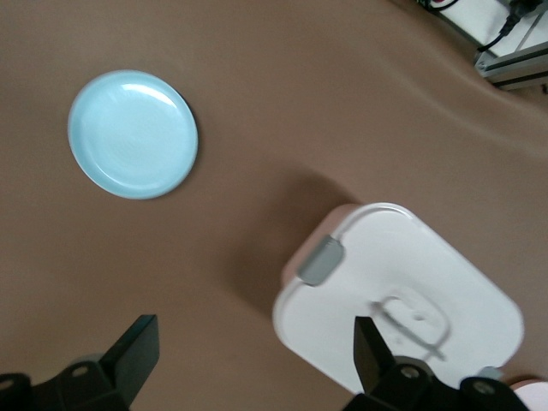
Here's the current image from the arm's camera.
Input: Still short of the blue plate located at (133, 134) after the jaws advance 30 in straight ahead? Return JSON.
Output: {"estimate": false}
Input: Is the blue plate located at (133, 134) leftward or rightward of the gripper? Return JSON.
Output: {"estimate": "left"}
